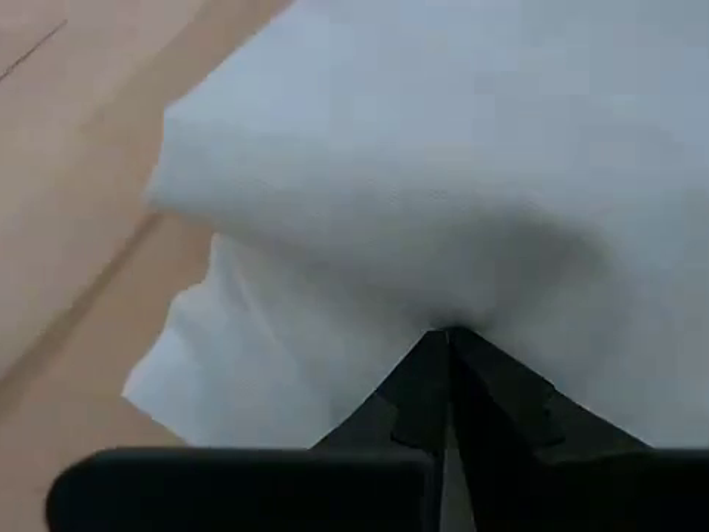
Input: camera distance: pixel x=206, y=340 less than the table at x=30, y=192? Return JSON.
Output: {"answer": true}
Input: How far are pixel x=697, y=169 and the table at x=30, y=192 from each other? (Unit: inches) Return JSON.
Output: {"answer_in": 7.5}
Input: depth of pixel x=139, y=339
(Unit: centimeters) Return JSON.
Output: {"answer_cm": 12.4}
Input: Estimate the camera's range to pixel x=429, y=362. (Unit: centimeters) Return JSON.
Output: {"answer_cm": 8.4}
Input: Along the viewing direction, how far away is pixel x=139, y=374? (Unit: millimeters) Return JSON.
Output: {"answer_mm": 120}
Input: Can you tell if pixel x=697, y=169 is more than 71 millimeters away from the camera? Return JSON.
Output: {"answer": true}
